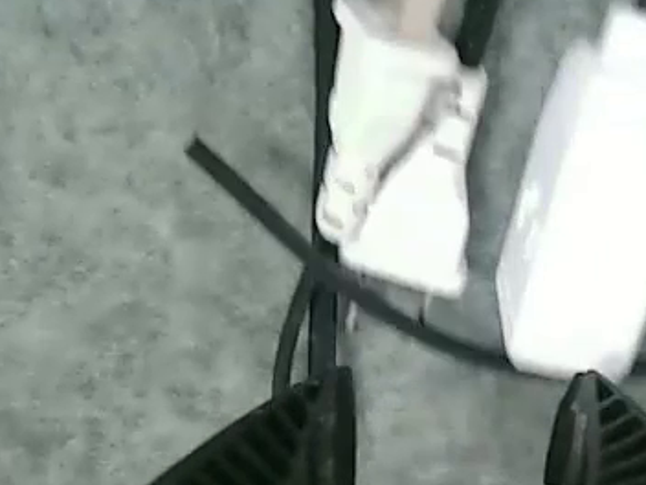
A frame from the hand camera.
What is the distance between point (450,109) and point (248,221), measured point to point, in centimeters? Round it. Answer: around 5cm
Quick one: depth of point (248,221), in centimeters? Round it. Answer: around 16cm
Which one is farther, camera-wise: point (32,228) or point (450,109)? Answer: point (32,228)
What depth would a depth sensor at the camera report for point (558,392), in centimeters? Round it. Answer: around 17cm
In this picture, how far from the camera is point (259,320), in centimeters? Round it. Answer: around 17cm
What's the z-distance of point (505,414) from the camera, in centimeters? Round it. Answer: around 17cm
How far does point (208,56) lie from the point of view of this shot, in centimeters? Round it. Answer: around 15cm
